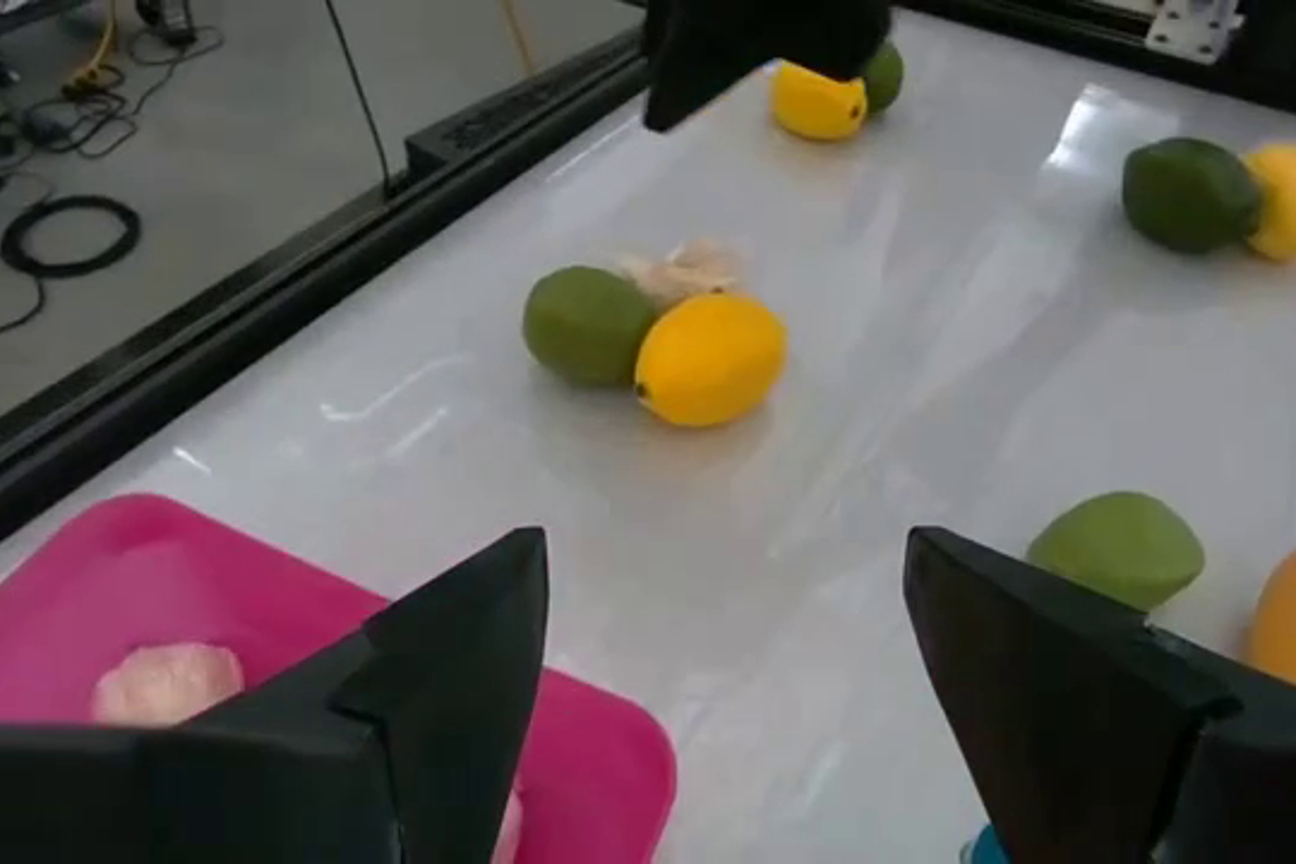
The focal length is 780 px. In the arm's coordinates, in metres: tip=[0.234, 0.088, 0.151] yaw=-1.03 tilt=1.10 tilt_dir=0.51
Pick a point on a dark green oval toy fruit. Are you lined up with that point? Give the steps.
Dark green oval toy fruit: pixel (1189, 183)
Going straight down, the gripper lands at: (674, 811)
Gap right in the picture ~ 0.280 m
Gap up in the picture ~ 0.319 m
Picture right, in the arm's axes = (cos(yaw), sin(yaw)) = (cos(-1.03), sin(-1.03)) = (0.515, -0.857)
Picture up, in the arm's axes = (-sin(yaw), cos(yaw)) = (0.857, 0.515)
Move = gap right * picture right + gap up * picture up = 0.280 * (0.515, -0.857) + 0.319 * (0.857, 0.515) = (0.418, -0.076) m
Target = tip + move = (0.234, 0.088) + (0.418, -0.076) = (0.652, 0.012) m
Distance to move = sqrt(0.418**2 + (-0.076)**2) = 0.425 m
Lined up (within 0.02 m)? 0.425 >= 0.02, so no
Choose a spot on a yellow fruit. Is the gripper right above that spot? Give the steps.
Yellow fruit: pixel (714, 346)
Going straight down, the gripper lands at: (674, 811)
Gap right in the picture ~ 0.019 m
Gap up in the picture ~ 0.180 m
Picture right, in the arm's axes = (cos(yaw), sin(yaw)) = (cos(-1.03), sin(-1.03)) = (0.515, -0.857)
Picture up, in the arm's axes = (-sin(yaw), cos(yaw)) = (0.857, 0.515)
Move = gap right * picture right + gap up * picture up = 0.019 * (0.515, -0.857) + 0.180 * (0.857, 0.515) = (0.164, 0.076) m
Target = tip + move = (0.234, 0.088) + (0.164, 0.076) = (0.398, 0.164) m
Distance to move = sqrt(0.164**2 + 0.076**2) = 0.181 m
Lined up (within 0.02 m)? 0.181 >= 0.02, so no
